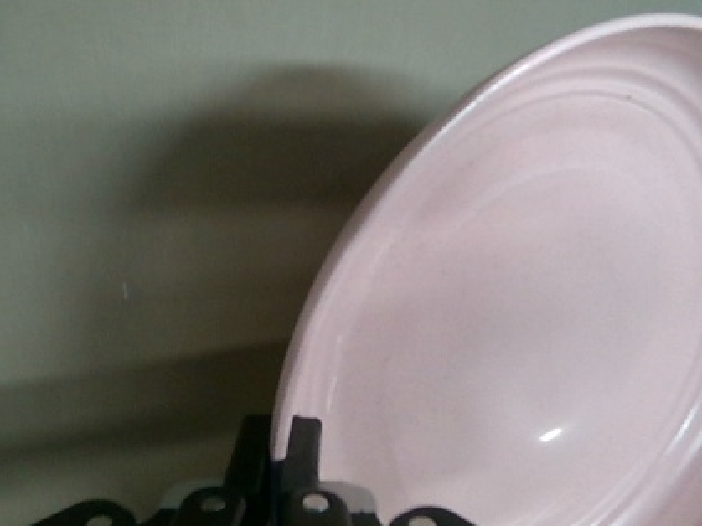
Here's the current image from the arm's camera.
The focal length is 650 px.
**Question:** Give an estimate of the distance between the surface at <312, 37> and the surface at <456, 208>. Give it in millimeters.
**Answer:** about 87 millimeters

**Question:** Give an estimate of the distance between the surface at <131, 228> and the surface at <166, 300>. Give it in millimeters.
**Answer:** about 25 millimeters

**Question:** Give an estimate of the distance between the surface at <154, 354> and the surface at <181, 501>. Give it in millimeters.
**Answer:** about 83 millimeters

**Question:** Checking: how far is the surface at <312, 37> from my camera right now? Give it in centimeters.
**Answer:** about 20.6 centimeters

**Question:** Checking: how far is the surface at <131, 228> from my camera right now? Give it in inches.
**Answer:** about 7.5 inches

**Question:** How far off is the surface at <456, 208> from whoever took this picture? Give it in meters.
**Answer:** about 0.155 meters

